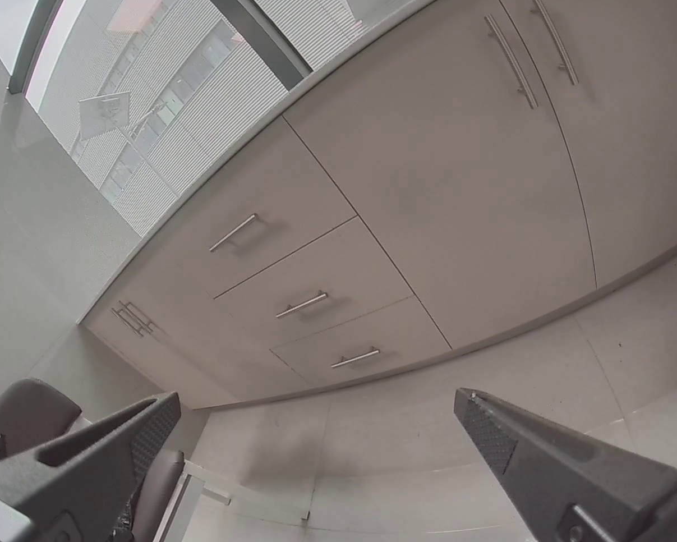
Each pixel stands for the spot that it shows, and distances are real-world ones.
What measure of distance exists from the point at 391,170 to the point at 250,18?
2.166 ft

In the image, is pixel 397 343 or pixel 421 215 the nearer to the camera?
pixel 421 215

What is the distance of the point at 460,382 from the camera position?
75.0 cm

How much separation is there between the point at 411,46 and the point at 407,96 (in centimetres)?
7.4

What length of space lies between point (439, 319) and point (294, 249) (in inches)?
14.16

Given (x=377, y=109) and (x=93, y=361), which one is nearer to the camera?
(x=377, y=109)

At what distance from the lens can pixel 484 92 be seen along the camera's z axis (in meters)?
0.361

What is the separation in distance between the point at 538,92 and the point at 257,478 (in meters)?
1.263

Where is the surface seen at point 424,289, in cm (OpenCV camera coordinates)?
(18.0, 4.0, 60.1)

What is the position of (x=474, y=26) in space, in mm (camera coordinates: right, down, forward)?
(199, -332, 305)

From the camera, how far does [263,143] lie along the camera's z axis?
451 mm

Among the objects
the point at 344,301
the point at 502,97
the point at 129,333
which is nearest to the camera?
the point at 502,97

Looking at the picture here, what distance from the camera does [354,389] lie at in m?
0.961

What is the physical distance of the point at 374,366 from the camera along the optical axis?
0.788 m

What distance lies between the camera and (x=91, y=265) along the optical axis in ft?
3.469

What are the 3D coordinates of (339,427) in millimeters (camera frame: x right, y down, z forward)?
(9, 500, 872)

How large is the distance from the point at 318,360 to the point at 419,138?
62.5 cm

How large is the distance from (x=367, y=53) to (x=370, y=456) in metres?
0.910

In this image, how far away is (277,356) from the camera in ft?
2.695

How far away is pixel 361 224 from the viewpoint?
1.725 feet

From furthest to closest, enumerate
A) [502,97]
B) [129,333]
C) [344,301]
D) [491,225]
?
[129,333] > [344,301] > [491,225] > [502,97]

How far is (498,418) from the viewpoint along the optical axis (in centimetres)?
7.1

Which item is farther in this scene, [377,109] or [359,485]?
[359,485]
